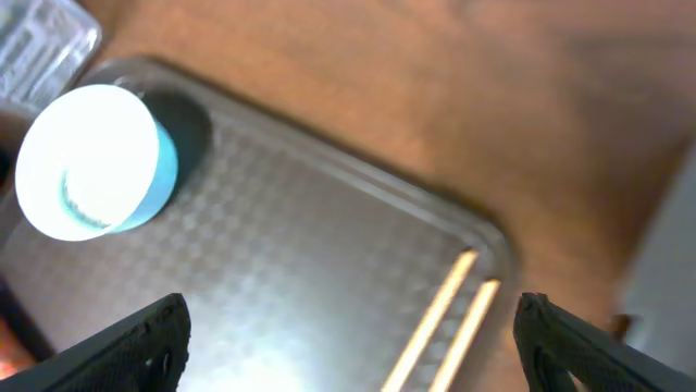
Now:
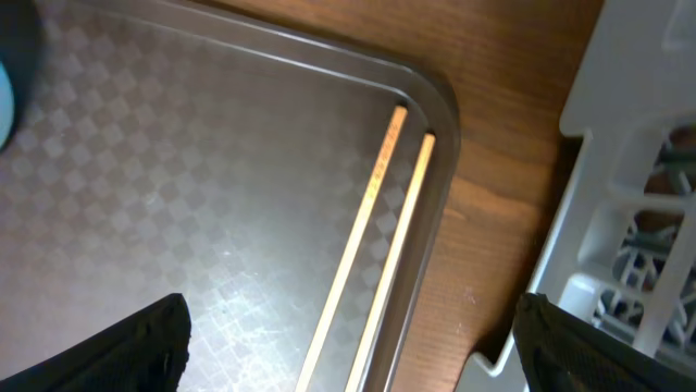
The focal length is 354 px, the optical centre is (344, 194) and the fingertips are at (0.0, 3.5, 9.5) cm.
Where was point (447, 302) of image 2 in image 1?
out of view
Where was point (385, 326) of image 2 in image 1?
out of view
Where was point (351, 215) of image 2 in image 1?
[409, 334]
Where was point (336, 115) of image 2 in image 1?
[410, 246]
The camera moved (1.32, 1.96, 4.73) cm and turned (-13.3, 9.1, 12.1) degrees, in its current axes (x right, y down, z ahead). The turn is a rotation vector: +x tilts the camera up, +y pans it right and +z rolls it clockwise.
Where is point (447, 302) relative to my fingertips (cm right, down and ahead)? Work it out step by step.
Same point in image 1: out of view, so can't triangulate
Depth ≈ 23.3 cm
Right of the camera = (x − centre x) × depth ÷ focal length = (447 − 344) × 23.3 ÷ 354 = 6.8 cm
Down from the camera = (y − centre y) × depth ÷ focal length = (302 − 194) × 23.3 ÷ 354 = 7.1 cm
Offset = (right, down, depth) − fingertips = (6.8, 7.1, 23.3) − (0.0, 3.5, 9.5) = (6.8, 3.6, 13.8) cm
Would the fingertips close on that exact spot? no
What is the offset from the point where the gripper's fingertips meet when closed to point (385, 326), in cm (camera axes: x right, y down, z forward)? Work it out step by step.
Same point in image 1: out of view, so can't triangulate
Depth ≈ 23.4 cm
Right of the camera = (x − centre x) × depth ÷ focal length = (385 − 344) × 23.4 ÷ 354 = 2.7 cm
Down from the camera = (y − centre y) × depth ÷ focal length = (326 − 194) × 23.4 ÷ 354 = 8.7 cm
Offset = (right, down, depth) − fingertips = (2.7, 8.7, 23.4) − (0.0, 3.5, 9.5) = (2.7, 5.2, 13.9) cm
Would the fingertips close on that exact spot? no
